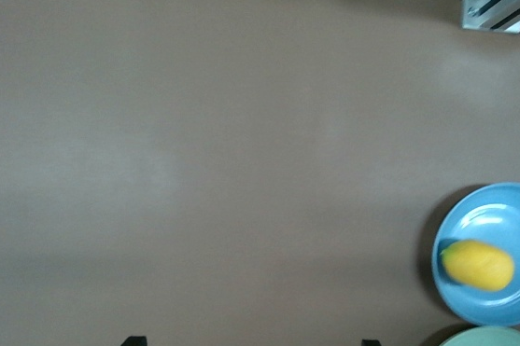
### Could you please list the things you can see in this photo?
There is a yellow fruit-like object in a blue dish, part of a pale green round dish, part of a silvery metallic object, and two dark tips at the bottom edge, all over a greyish-brown surface.

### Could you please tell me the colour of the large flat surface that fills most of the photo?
The surface is greyish-brown.

### the depth at the lemon at column 479, row 265? (in millimeters) Digits only.
447

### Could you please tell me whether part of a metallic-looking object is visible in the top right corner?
Yes, part of a silvery metallic-looking object is visible in the top right corner.

### Looking at the lemon at column 479, row 265, how wide is it? (in millimeters) Digits only.
59

